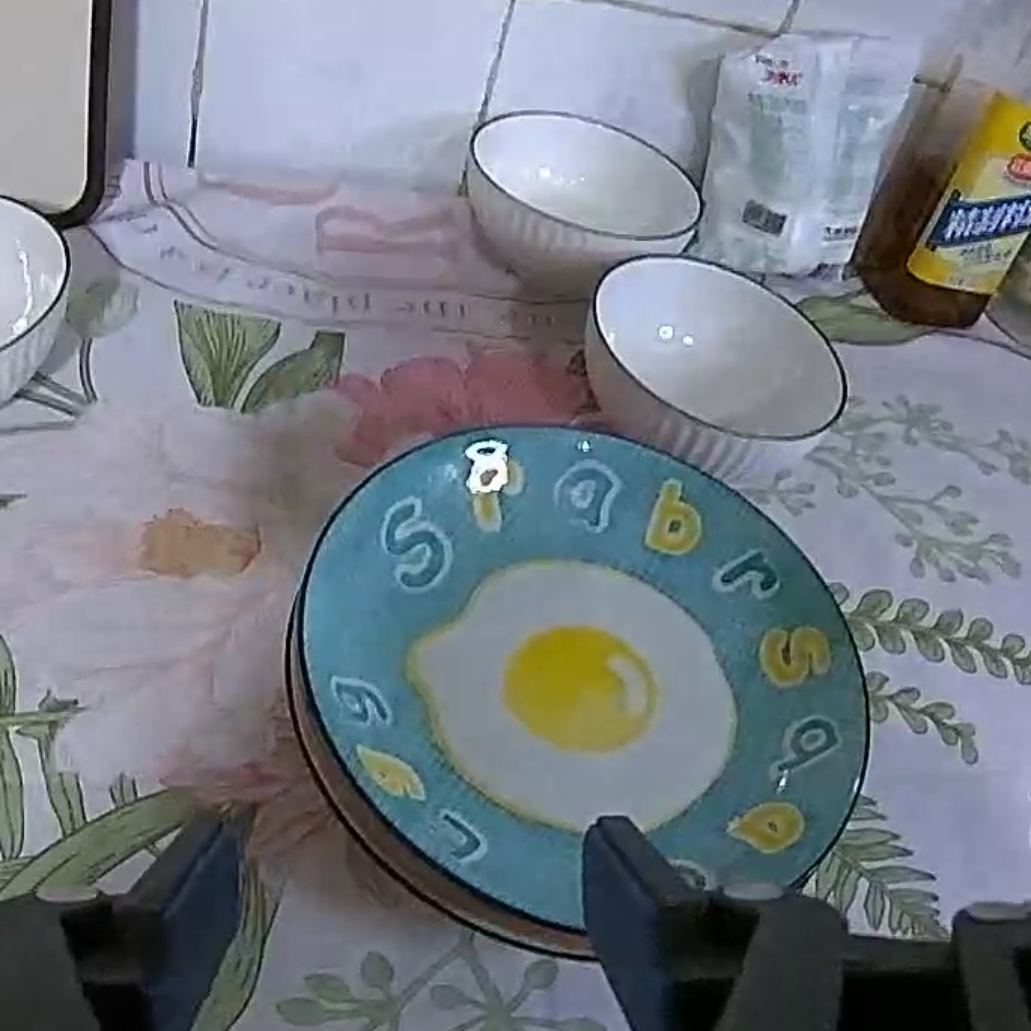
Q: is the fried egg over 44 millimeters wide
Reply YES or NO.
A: YES
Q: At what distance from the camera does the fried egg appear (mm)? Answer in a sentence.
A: It's about 393 millimeters away.
